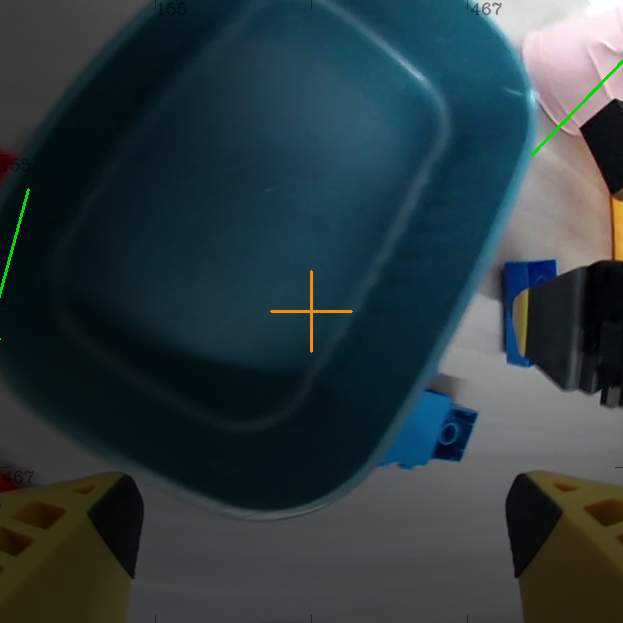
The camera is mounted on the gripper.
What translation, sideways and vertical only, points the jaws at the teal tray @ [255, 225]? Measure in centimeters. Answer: Left 2.7 cm, up 2.5 cm
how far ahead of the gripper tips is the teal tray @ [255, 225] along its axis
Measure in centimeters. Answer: 13.4 cm
